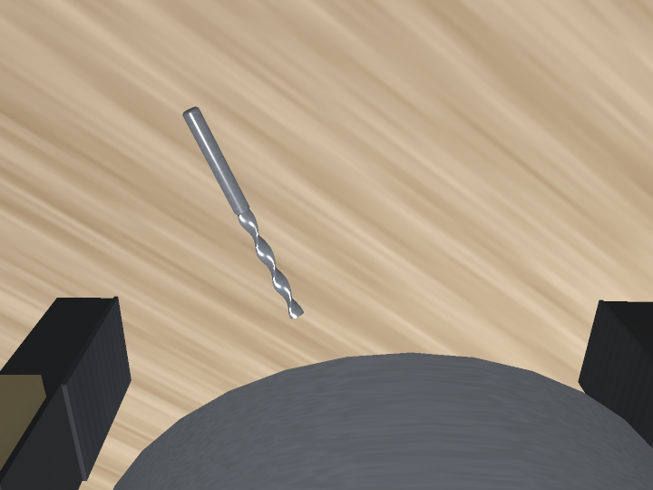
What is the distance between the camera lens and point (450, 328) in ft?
0.642

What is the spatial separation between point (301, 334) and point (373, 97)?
0.270 feet

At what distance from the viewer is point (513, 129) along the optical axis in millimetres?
164

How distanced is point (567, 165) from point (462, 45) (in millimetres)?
48

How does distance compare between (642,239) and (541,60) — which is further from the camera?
(642,239)

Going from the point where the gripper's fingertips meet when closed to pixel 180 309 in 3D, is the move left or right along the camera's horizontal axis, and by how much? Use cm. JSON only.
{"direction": "left", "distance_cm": 5.5}

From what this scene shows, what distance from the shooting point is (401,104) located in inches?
6.33

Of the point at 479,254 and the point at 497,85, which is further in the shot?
the point at 479,254

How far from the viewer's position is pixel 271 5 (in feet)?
0.489

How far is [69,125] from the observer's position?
16.3 cm

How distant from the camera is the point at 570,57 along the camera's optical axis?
0.510 feet

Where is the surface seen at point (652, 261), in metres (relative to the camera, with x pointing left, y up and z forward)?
(-0.103, -0.005, 0.184)

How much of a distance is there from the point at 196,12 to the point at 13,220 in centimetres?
8.5

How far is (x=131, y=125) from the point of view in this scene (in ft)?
0.535

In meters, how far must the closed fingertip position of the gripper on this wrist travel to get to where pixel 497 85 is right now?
0.083

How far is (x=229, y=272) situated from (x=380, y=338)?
0.182ft

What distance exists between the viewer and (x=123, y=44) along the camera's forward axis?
0.153 m

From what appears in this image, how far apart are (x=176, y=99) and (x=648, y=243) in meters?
0.149

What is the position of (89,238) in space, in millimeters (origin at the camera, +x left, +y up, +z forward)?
(73, 2, 179)

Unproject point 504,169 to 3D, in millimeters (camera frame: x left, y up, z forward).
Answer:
(-52, 22, 170)

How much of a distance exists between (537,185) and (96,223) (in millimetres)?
133

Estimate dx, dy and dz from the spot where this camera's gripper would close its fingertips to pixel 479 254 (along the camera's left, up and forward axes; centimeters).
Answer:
(-4.1, 1.7, 5.9)

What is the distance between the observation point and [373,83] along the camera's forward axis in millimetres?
158
